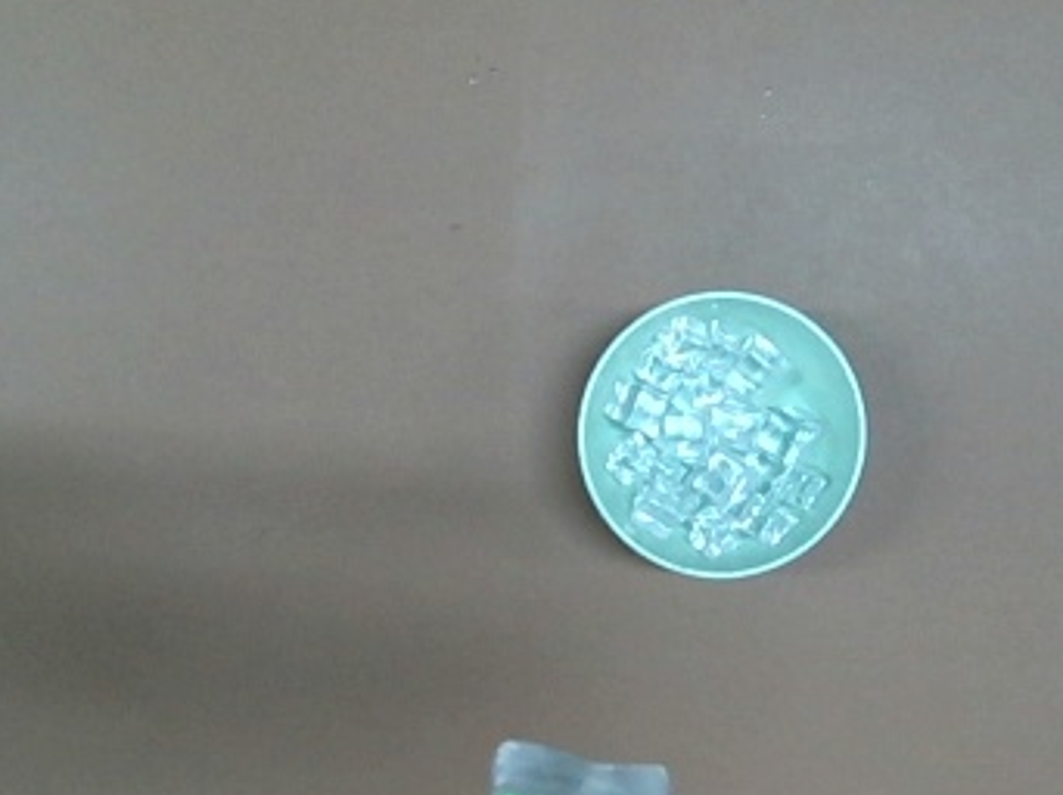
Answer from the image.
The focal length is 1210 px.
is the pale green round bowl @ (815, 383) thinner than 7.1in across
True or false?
true

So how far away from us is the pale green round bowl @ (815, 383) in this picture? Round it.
approximately 0.58m

